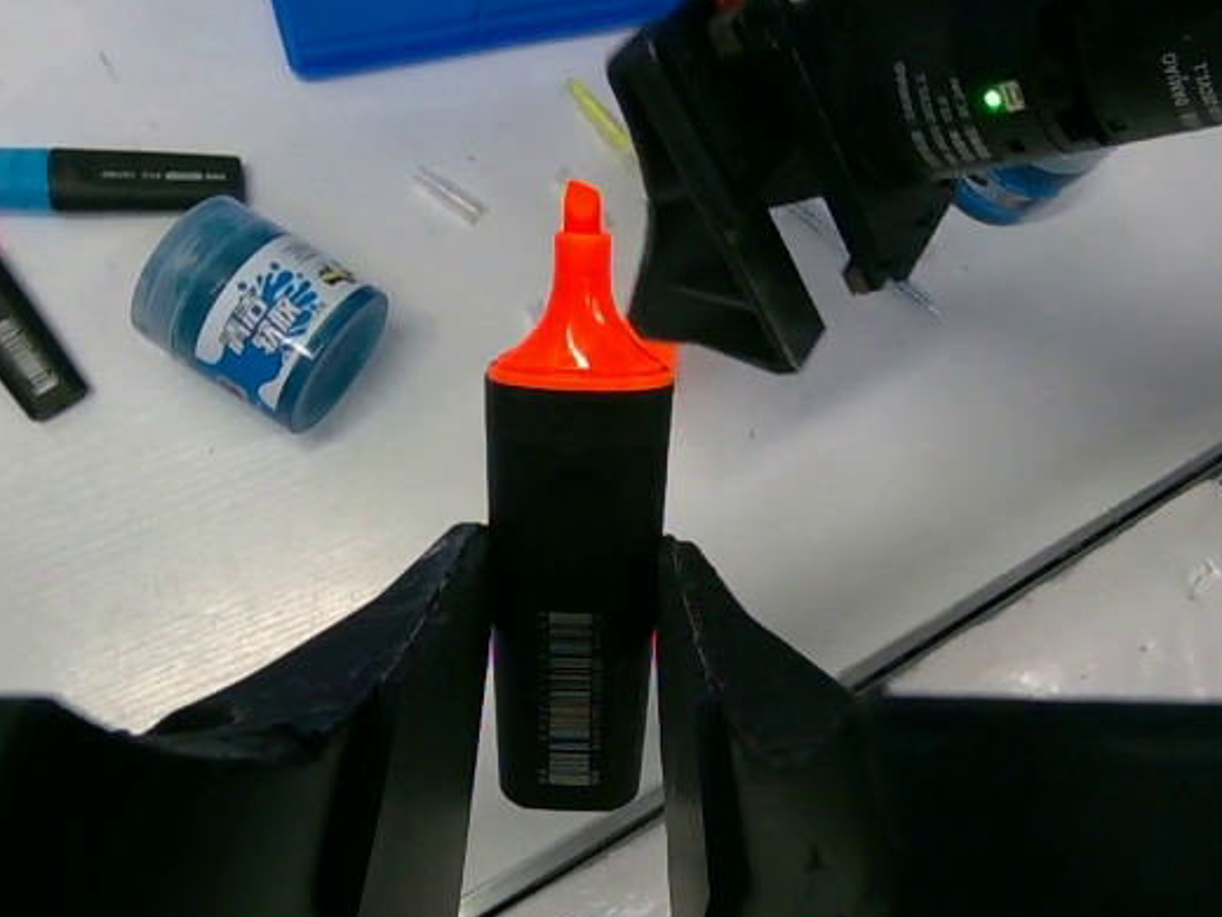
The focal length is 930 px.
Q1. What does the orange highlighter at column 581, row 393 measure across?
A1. Close to 0.026 meters.

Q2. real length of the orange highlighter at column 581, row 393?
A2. Somewhere around 0.098 meters.

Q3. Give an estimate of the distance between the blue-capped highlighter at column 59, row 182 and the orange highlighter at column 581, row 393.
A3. They're about 0.339 meters apart.

